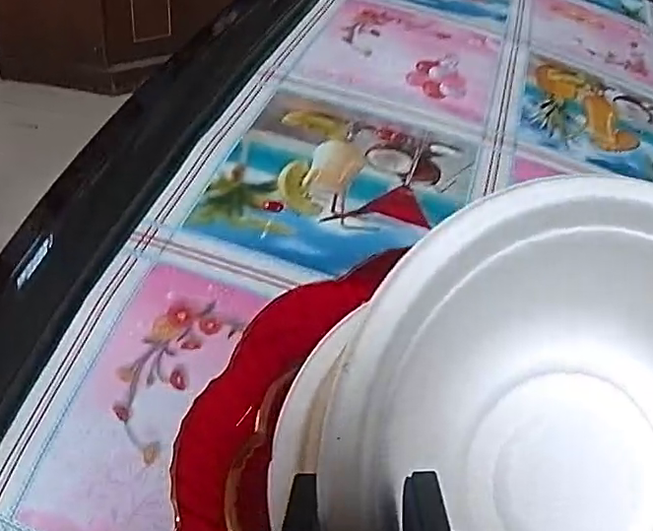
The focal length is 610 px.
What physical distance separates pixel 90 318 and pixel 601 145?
32.2 cm

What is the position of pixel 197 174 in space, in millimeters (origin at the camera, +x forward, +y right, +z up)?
(302, -65, 47)

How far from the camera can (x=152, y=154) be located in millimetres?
309

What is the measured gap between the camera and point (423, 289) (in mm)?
117

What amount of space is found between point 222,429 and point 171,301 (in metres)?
0.090

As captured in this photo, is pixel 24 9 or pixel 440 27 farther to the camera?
pixel 24 9

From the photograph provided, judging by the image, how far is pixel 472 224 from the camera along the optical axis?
12.4 centimetres

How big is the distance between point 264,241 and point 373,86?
0.494 ft

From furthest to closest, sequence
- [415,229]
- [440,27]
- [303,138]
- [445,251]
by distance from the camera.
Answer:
[440,27] → [303,138] → [415,229] → [445,251]

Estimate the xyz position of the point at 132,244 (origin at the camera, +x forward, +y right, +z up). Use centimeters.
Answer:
(26.8, -8.8, 1.1)

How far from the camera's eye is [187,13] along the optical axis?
4.914ft

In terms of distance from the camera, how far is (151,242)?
0.270 metres

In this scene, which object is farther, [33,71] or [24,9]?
[33,71]

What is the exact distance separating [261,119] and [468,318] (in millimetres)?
239

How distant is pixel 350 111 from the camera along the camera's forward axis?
0.351 meters

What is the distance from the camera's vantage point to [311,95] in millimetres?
358

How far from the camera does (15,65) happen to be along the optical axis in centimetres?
156.3
